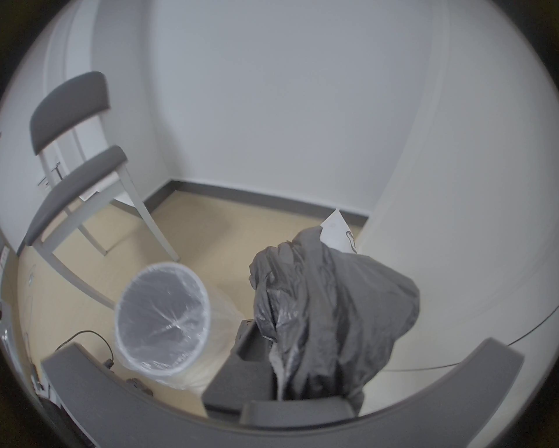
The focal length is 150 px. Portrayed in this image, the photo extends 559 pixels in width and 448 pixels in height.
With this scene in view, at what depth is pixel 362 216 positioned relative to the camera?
671 mm

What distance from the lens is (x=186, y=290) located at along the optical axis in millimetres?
313

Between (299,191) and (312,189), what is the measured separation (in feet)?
0.20

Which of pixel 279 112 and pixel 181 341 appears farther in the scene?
pixel 279 112

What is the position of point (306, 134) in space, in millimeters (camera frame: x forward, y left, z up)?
(494, -93, 327)

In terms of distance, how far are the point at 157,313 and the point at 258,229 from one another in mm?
506

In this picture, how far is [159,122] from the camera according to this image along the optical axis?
54.9cm

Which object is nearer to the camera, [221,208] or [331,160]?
[331,160]

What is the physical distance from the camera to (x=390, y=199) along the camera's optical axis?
1.028 ft

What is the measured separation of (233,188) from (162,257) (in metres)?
0.47

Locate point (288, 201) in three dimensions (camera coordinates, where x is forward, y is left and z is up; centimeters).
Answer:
(72.6, -4.0, 11.2)

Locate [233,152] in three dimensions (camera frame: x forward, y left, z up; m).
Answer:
(0.611, 0.208, 0.318)

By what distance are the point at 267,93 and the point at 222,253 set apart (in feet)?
2.04

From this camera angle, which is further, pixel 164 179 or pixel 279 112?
pixel 164 179

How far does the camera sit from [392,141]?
41.5 centimetres

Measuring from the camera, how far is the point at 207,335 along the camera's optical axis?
0.664ft

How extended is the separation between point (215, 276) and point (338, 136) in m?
0.68

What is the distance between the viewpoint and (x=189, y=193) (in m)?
0.85

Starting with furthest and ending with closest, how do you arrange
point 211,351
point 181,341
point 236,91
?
point 236,91 > point 181,341 > point 211,351

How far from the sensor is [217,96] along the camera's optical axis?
1.461 ft

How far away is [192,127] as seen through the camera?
0.55 m

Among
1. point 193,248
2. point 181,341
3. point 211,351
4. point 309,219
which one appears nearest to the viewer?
point 211,351

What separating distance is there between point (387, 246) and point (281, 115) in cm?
52.3
